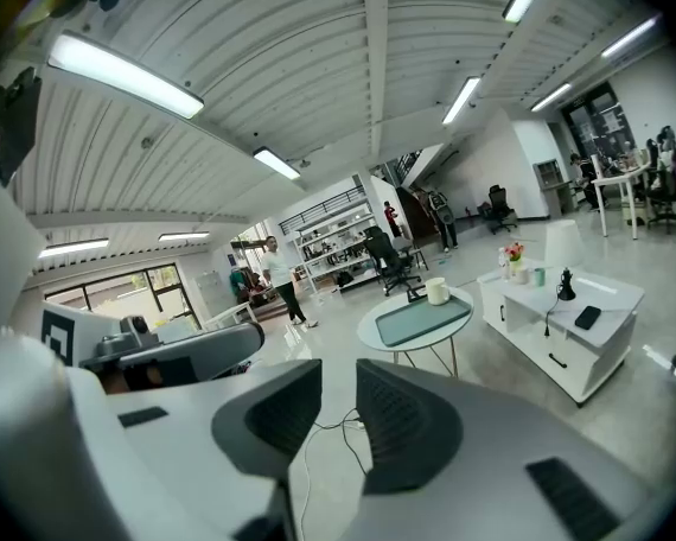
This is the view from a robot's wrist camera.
Is the cup located at (x=437, y=291) out past 0.4 m from the camera?
Answer: Yes.
Check which of point (x=244, y=118) and point (x=429, y=260) is farther from the camera.
Answer: Point (x=429, y=260).
